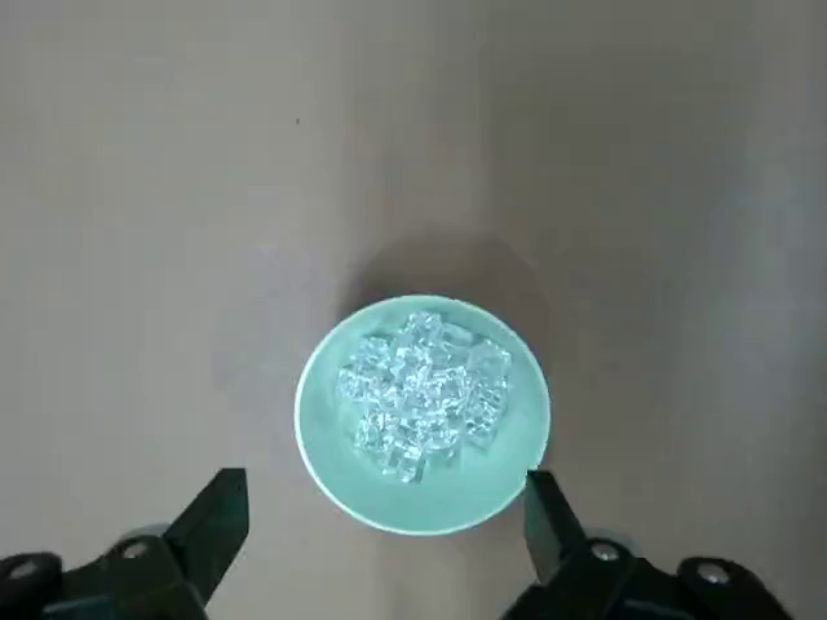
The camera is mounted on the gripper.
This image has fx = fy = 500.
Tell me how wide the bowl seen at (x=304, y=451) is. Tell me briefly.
135 mm, roughly.
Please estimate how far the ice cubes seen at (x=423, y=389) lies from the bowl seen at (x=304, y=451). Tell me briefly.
Around 75 mm.
